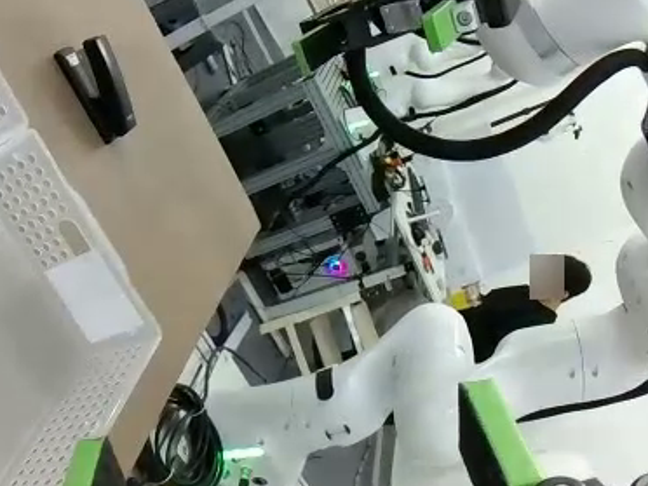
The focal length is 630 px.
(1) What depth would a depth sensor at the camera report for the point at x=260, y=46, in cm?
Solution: 365.3
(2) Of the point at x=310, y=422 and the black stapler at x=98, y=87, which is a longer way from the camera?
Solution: point at x=310, y=422
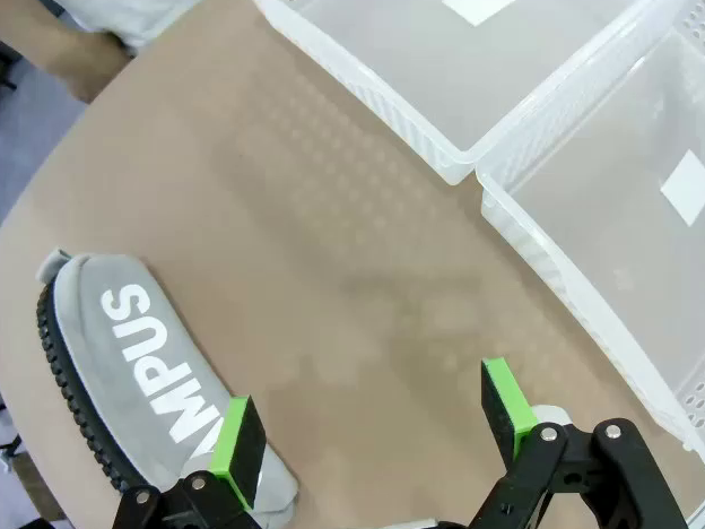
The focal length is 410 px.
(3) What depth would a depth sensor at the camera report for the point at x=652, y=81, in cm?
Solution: 25.5
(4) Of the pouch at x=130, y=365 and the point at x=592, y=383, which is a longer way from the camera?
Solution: point at x=592, y=383
